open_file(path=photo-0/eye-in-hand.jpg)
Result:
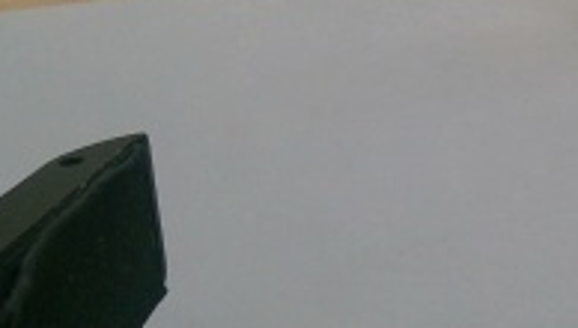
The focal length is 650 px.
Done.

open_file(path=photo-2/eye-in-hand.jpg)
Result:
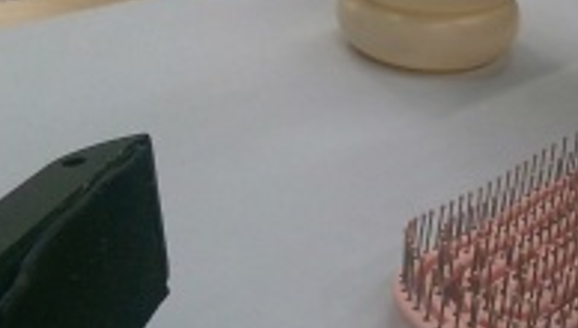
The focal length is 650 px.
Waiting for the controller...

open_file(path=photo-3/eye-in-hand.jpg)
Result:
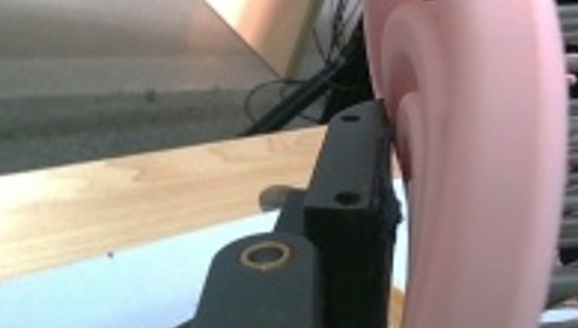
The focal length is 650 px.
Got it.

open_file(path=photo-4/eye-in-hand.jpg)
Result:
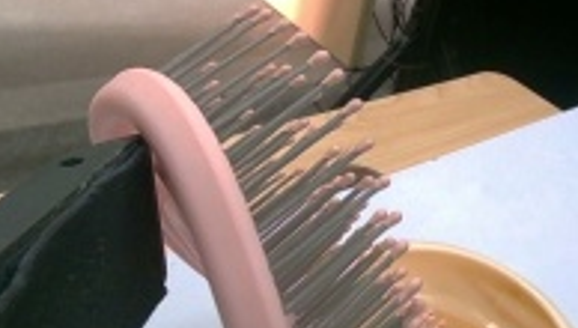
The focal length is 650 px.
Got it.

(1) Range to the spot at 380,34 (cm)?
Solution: 188.7 centimetres
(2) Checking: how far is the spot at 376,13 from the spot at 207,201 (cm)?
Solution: 184.7 centimetres
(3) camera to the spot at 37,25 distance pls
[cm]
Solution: 193.3 centimetres
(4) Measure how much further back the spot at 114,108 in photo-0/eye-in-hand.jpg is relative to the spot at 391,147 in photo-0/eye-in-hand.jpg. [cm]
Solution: 4.0 centimetres
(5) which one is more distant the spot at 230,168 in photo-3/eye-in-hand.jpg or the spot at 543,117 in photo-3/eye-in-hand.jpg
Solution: the spot at 230,168 in photo-3/eye-in-hand.jpg
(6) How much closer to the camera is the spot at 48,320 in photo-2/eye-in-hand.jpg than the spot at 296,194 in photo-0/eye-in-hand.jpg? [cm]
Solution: 17.1 centimetres
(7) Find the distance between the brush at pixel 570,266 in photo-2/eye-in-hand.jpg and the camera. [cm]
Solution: 19.3 centimetres
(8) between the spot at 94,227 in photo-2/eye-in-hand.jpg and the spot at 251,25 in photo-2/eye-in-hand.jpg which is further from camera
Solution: the spot at 251,25 in photo-2/eye-in-hand.jpg
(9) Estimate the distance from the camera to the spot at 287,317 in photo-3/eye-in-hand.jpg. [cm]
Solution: 6.6 centimetres
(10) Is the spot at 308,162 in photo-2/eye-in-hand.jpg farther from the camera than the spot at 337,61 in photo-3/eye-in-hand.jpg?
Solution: nope
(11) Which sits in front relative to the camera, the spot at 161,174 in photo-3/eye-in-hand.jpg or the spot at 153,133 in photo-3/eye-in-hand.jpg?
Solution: the spot at 161,174 in photo-3/eye-in-hand.jpg
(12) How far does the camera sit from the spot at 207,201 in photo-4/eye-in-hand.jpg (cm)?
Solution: 7.7 centimetres
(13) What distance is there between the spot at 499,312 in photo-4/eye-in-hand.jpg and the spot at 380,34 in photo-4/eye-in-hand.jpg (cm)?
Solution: 173.4 centimetres
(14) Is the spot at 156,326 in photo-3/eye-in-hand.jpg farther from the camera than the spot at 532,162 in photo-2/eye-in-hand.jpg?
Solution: yep
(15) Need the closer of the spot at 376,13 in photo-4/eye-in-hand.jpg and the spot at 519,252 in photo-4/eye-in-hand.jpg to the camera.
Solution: the spot at 519,252 in photo-4/eye-in-hand.jpg
